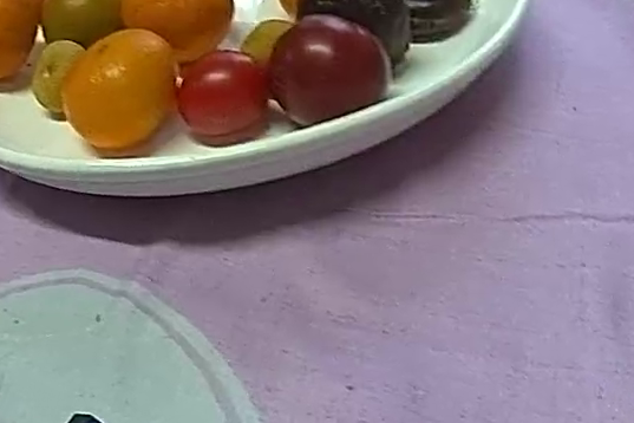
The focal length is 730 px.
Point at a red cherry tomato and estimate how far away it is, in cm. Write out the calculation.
Position in the image: (226, 85)
Edge pixels: (178, 96), (268, 96)
Apparent size = 268 − 178 = 90 px
Actual size ≈ 3.0 cm
Depth = focal length × actual size / apparent size = 730 × 3.0 / 90 = 24.3 cm
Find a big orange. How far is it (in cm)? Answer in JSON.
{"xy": [181, 0], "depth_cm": 25.8}
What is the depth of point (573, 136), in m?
0.253
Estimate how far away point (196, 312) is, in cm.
20.2
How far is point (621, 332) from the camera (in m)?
0.191
